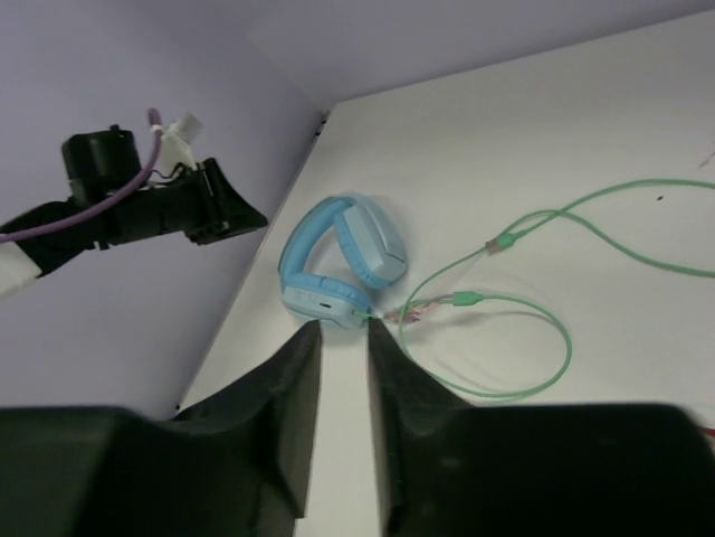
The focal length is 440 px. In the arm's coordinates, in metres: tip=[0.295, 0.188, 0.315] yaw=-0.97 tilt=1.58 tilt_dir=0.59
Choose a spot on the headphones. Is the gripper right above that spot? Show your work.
Headphones: pixel (369, 237)
Where the gripper would land: (598, 494)
Offset right in the image ≈ -0.134 m
Offset up in the image ≈ 0.277 m
Image right, in the arm's axes = (cos(yaw), sin(yaw)) = (cos(-0.97), sin(-0.97)) = (0.565, -0.825)
Image up, in the arm's axes = (-sin(yaw), cos(yaw)) = (0.825, 0.565)
Move = offset right × image right + offset up × image up = -0.134 × (0.565, -0.825) + 0.277 × (0.825, 0.565) = (0.153, 0.267) m
Goal = tip + move = (0.295, 0.188) + (0.153, 0.267) = (0.448, 0.455) m
Distance to move = √(0.153² + 0.267²) = 0.308 m
Lined up (within 0.02 m)? 0.308 ≥ 0.02, so no
